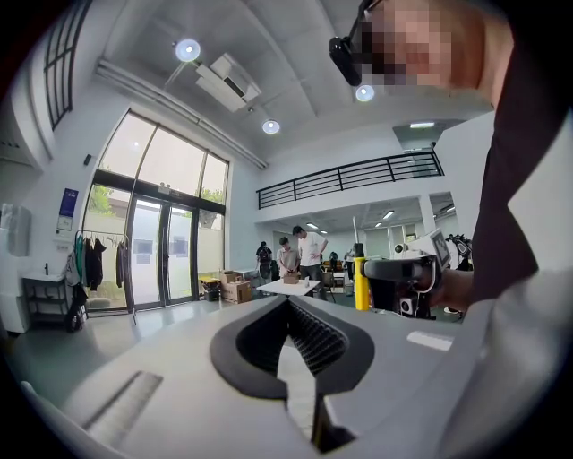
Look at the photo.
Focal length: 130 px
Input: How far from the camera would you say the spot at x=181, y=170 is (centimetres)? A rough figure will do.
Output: 290 centimetres
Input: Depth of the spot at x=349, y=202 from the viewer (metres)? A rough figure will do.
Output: 3.50 metres
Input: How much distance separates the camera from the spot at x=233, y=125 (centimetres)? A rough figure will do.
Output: 402 centimetres
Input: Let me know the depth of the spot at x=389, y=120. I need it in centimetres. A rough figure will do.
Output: 321 centimetres
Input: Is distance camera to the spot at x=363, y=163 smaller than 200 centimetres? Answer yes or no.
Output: No
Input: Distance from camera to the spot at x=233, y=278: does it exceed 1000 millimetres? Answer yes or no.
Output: Yes
